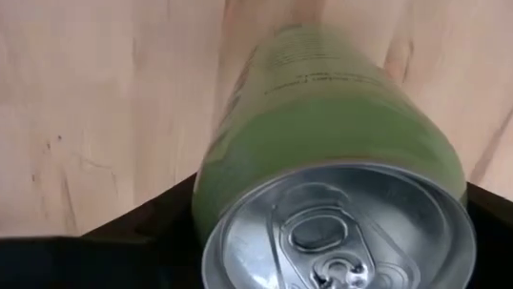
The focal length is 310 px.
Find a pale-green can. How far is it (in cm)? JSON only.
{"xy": [334, 136], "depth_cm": 6.2}
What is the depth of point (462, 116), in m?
0.191
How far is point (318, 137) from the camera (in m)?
0.062
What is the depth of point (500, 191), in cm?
21.6
